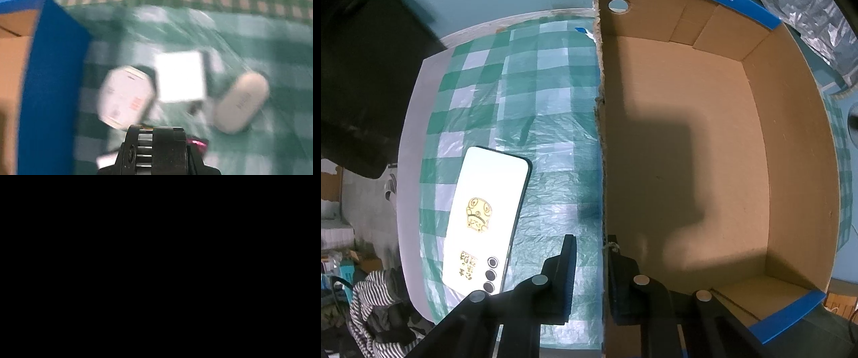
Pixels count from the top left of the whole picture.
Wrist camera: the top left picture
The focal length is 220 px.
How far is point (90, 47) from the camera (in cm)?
26.7
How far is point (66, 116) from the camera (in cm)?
23.1
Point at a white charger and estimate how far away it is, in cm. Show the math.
Location: (180, 77)
Endpoints: (178, 51), (182, 101)
Size in the image = √((182 − 178)² + (101 − 51)²) = 50 px
True size ≈ 5.3 cm
Distance from the camera = focal length × true size / size in the image = 220 × 5.3 / 50 = 23.3 cm
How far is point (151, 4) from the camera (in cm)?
60.6
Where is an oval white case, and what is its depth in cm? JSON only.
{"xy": [240, 102], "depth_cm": 21.4}
